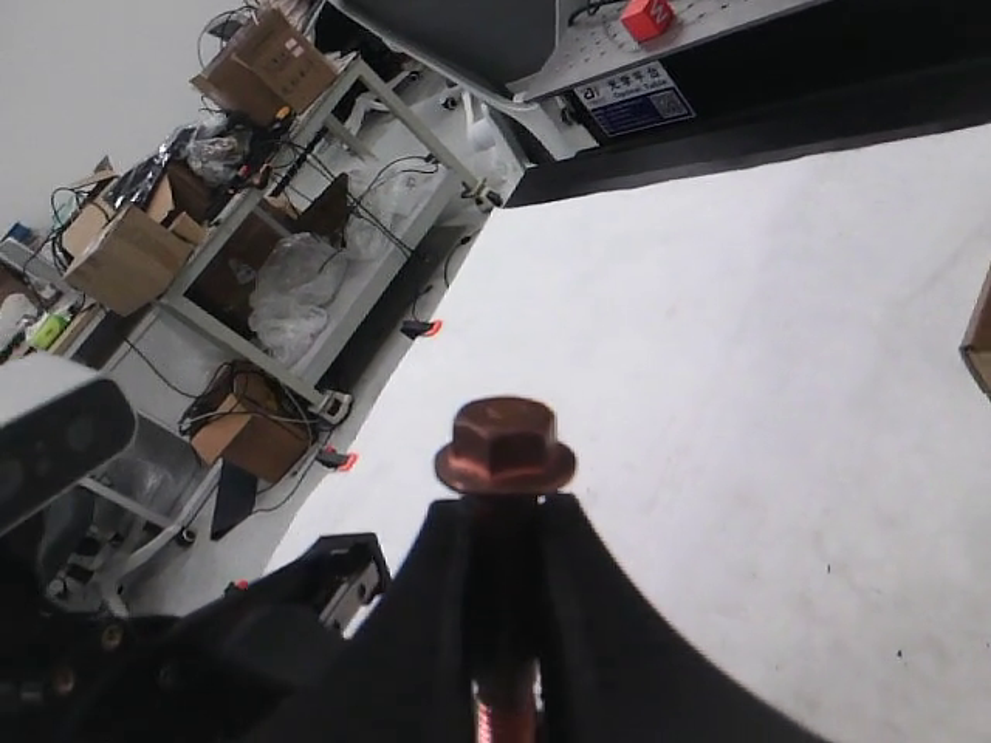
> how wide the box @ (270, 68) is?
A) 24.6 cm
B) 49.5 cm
A
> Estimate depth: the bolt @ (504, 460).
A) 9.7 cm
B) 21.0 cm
A
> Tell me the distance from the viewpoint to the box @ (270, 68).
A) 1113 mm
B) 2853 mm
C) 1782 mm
C
